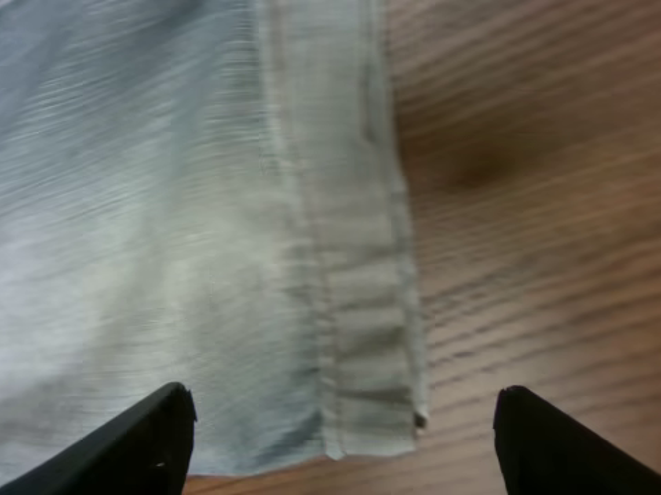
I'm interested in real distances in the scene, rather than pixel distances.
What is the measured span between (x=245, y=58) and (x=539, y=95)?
92mm

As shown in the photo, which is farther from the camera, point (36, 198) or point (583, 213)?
point (36, 198)

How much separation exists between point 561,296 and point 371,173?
0.078 m

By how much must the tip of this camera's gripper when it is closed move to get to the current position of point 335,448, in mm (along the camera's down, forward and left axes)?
(50, 91, 0)

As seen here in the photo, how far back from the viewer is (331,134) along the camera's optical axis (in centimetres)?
14.7

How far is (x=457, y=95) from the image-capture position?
0.449ft

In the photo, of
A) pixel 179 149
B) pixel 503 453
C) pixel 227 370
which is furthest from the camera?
pixel 227 370

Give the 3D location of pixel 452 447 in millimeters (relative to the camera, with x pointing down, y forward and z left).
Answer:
(80, 177, -49)

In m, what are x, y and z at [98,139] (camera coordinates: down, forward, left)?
(-0.039, 0.161, 0.083)

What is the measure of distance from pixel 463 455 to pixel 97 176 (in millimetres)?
178

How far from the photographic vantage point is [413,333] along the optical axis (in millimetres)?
164

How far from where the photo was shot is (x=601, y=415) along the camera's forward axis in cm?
16.2

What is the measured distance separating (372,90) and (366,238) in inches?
1.94

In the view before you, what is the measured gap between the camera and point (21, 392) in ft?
0.675

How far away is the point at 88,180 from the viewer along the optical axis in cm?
16.7

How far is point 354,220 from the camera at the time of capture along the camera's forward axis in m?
0.155

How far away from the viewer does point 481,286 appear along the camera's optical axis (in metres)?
0.155

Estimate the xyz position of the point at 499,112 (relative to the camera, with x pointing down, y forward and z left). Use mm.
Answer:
(-42, 136, -52)

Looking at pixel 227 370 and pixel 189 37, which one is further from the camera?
pixel 227 370

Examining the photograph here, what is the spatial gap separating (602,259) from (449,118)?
0.226 ft

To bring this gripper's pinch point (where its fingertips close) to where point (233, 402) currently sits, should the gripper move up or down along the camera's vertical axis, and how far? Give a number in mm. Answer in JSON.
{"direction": "down", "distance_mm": 30}

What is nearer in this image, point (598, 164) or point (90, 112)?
point (598, 164)

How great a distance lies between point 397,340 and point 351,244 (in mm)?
41

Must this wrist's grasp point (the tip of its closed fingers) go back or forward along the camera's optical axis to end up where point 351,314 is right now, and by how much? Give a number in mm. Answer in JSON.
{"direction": "forward", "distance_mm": 71}

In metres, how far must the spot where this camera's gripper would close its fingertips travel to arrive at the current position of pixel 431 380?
0.084

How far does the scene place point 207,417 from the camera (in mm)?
192

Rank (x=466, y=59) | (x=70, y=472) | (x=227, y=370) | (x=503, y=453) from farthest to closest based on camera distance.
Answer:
1. (x=227, y=370)
2. (x=466, y=59)
3. (x=503, y=453)
4. (x=70, y=472)
